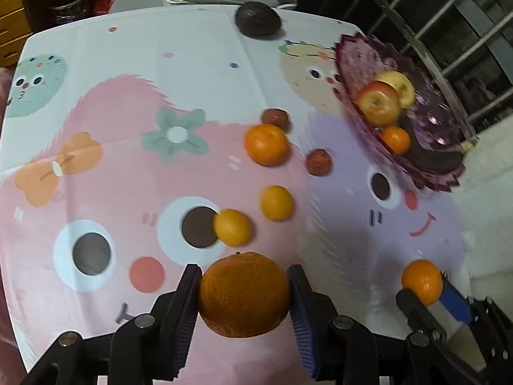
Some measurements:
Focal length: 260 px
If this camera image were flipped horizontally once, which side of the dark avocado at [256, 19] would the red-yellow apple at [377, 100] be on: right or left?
left

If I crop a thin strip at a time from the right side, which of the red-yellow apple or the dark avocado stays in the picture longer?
the dark avocado

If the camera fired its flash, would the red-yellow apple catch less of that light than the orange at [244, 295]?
yes

